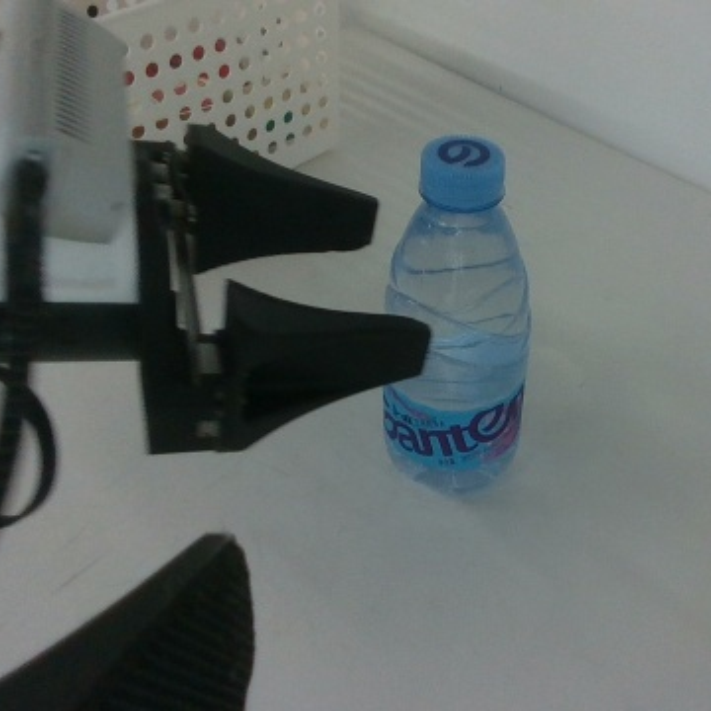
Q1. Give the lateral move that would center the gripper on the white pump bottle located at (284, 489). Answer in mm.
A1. The camera can't see the white pump bottle from here.

Q2. How far forward along the approach axis does the bottle sit relative to the gripper's fingertips in mm?
A2. About 225mm, forward only.

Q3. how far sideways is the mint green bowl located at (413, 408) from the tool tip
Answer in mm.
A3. I don't see the mint green bowl anywhere in the frame.

